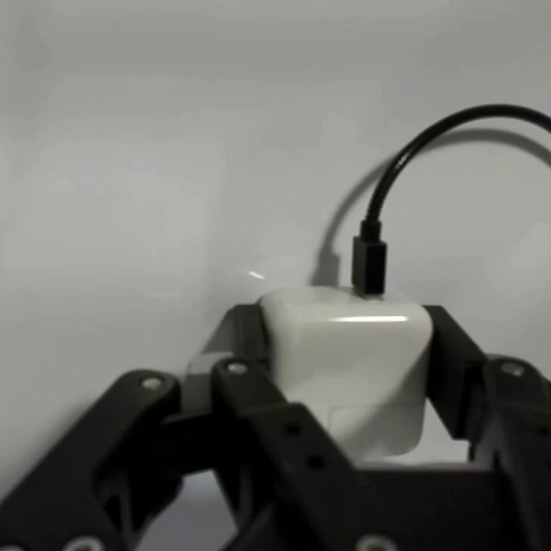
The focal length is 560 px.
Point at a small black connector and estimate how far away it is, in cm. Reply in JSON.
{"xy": [369, 265], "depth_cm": 15.7}
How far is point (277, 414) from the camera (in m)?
0.101
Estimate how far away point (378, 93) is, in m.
0.172
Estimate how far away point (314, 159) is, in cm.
16.9
